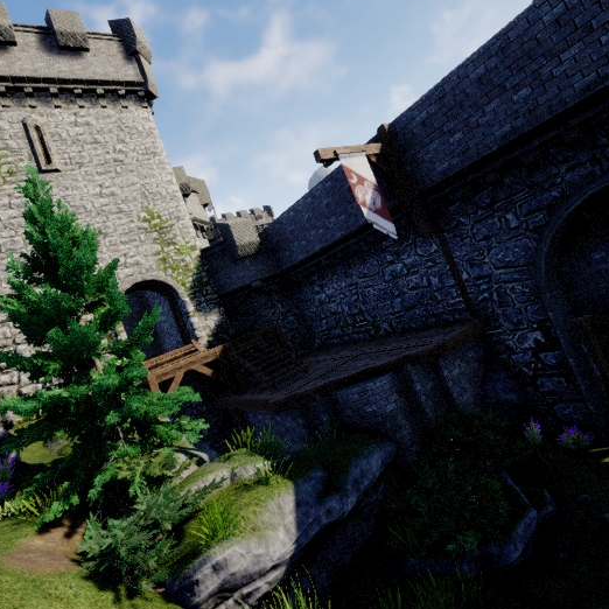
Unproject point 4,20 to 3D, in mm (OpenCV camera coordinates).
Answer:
(-13156, -12467, 15163)

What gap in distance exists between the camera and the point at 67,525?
721 centimetres

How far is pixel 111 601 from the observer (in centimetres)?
550

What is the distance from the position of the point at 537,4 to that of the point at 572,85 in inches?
81.2

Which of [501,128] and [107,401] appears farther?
[501,128]

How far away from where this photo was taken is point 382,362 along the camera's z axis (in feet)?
36.6

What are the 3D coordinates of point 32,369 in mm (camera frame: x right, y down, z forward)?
(-5659, 1318, 7701)

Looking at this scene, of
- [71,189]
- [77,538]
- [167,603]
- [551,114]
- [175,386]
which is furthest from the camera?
[71,189]

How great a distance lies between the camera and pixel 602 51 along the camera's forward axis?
775cm

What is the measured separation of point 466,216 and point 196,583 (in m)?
11.3

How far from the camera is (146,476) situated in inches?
315

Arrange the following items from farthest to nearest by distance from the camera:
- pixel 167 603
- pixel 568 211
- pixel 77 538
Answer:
pixel 568 211
pixel 77 538
pixel 167 603

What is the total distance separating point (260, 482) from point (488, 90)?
1100 cm

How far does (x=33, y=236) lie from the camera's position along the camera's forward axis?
27.1 ft

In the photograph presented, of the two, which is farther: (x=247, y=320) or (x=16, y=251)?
(x=247, y=320)

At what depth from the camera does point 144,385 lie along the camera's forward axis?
1542 centimetres

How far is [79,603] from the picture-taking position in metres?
5.28

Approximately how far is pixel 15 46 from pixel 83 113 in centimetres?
366

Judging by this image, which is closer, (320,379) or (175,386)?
(320,379)

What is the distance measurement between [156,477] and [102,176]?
1469 centimetres

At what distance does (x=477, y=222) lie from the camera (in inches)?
451

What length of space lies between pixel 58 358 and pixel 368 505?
736 cm

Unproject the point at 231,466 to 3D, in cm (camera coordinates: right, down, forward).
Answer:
(-163, 355, 850)
